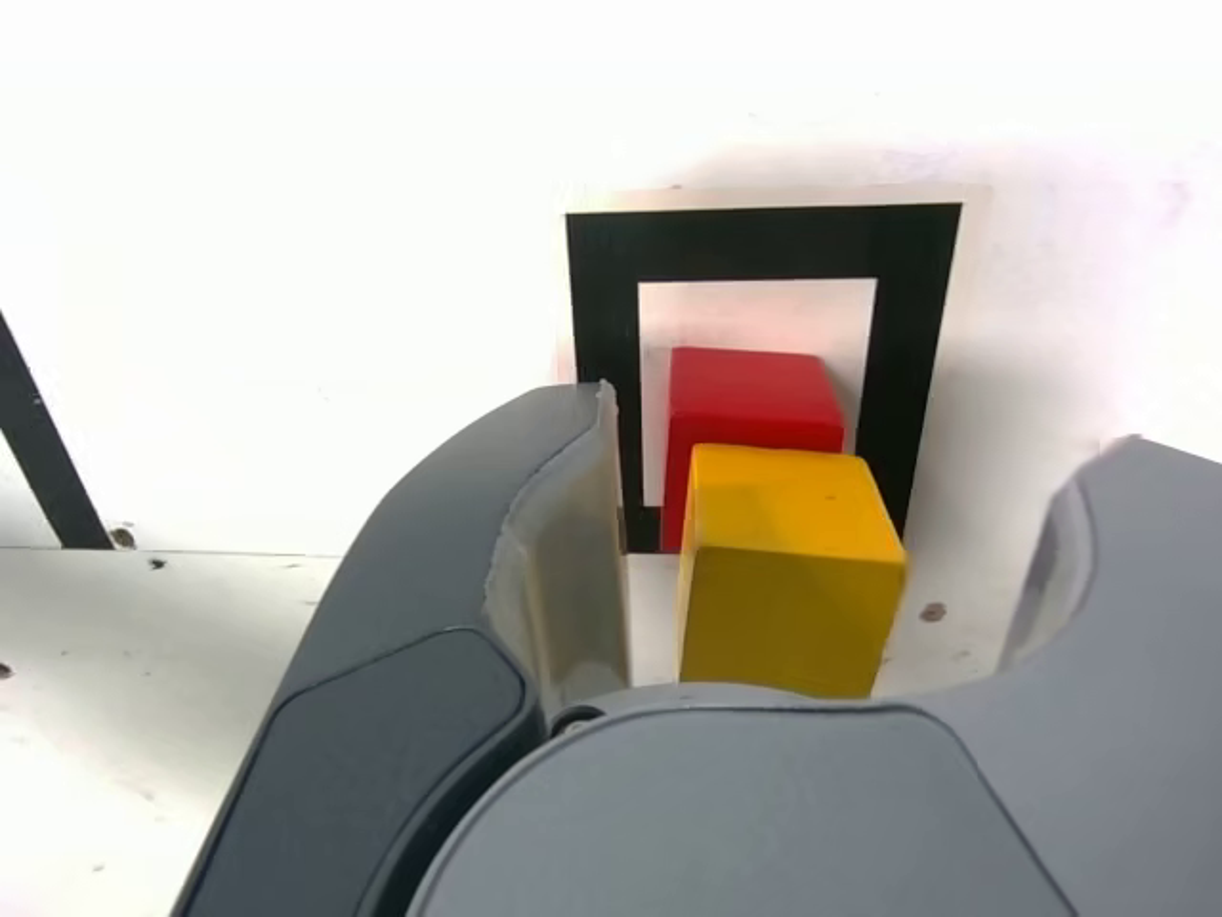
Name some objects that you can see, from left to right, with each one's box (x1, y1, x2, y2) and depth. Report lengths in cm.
- red block: [661, 348, 844, 552], 17.9 cm
- yellow block: [678, 445, 905, 697], 14.0 cm

